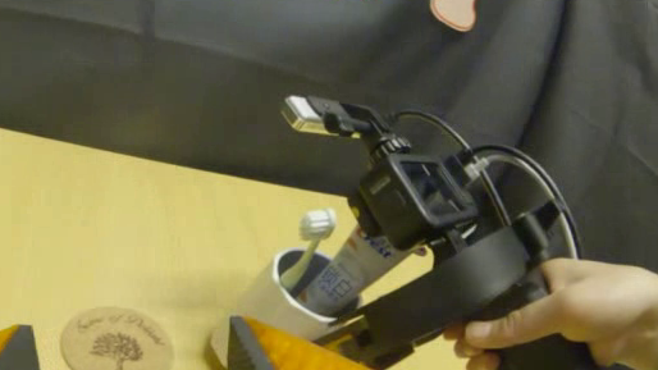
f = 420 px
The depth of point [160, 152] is 74.7 cm.
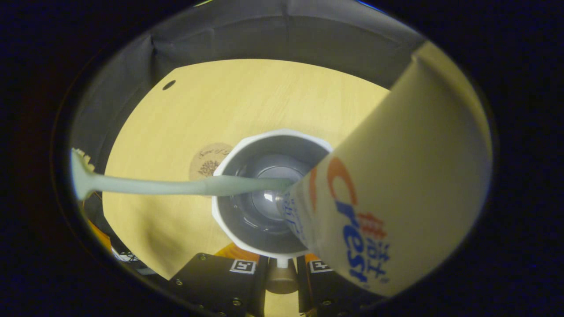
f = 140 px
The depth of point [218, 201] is 6.7 cm.
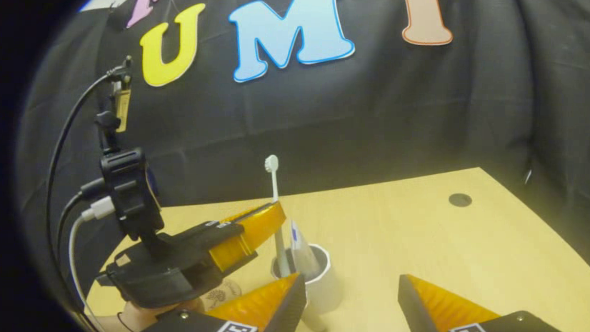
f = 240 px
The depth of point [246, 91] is 61.2 cm.
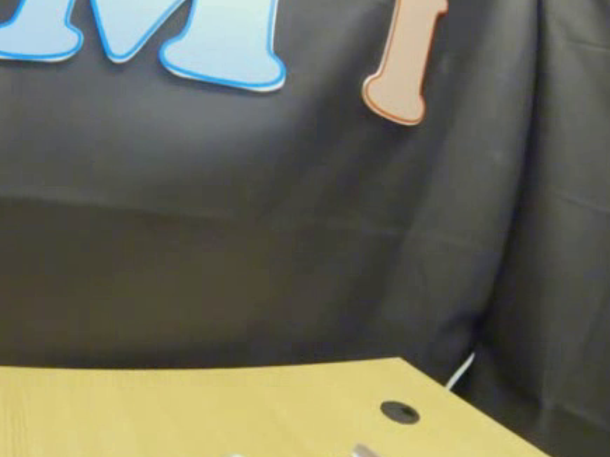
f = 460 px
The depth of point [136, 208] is 57.5 cm.
